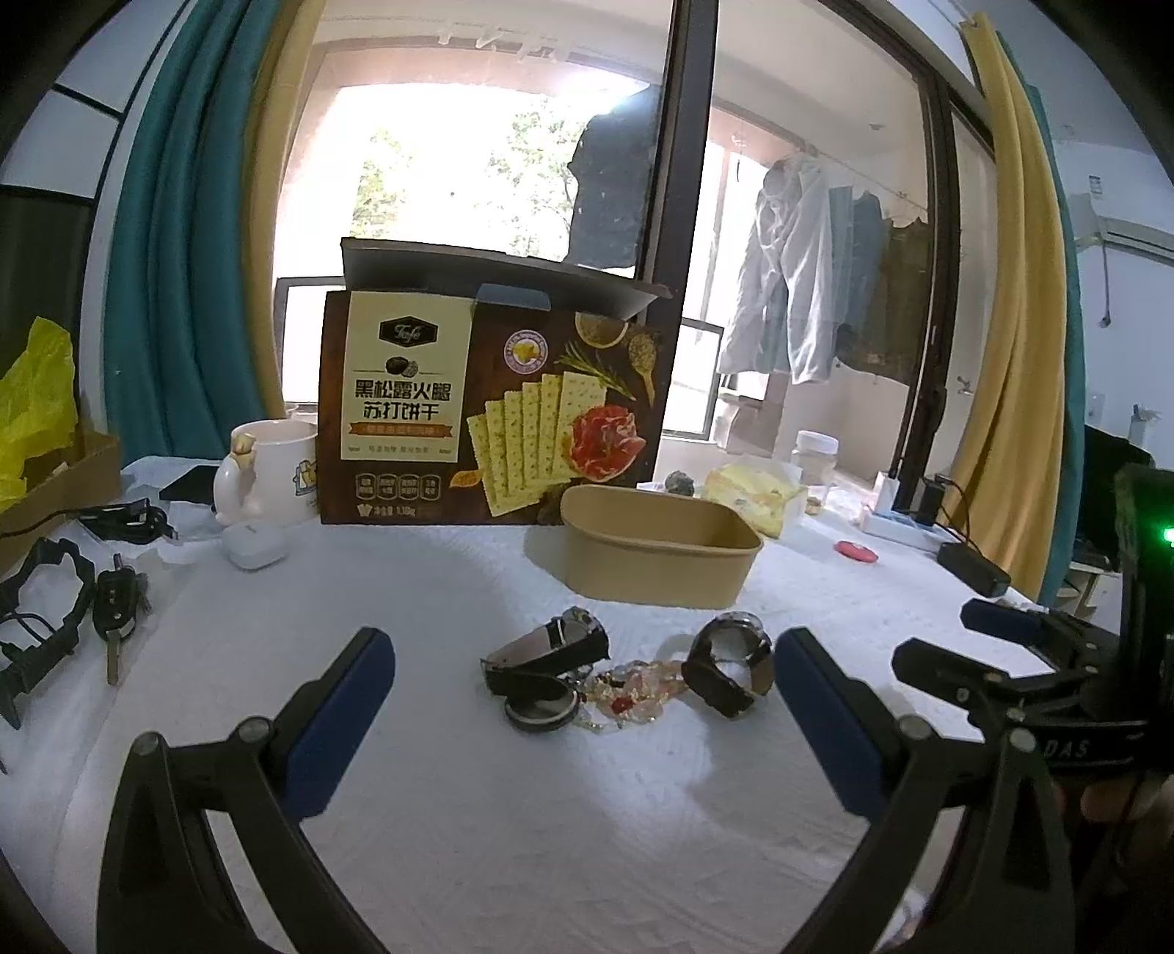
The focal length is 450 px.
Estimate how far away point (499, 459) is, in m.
0.412
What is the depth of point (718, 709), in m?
0.226
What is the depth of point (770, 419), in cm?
229.9
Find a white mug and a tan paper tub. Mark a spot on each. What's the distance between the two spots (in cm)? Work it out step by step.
White mug: at (266, 478), depth: about 32.7 cm
Tan paper tub: at (633, 544), depth: about 31.3 cm
Difference in the image plane: about 31.7 cm
Depth difference = 32.7 - 31.3 = 1.4 cm
Total distance = sqrt(difference in the image plane^2 + depth difference^2) = sqrt(31.7^2 + 1.4^2) = 31.7 cm
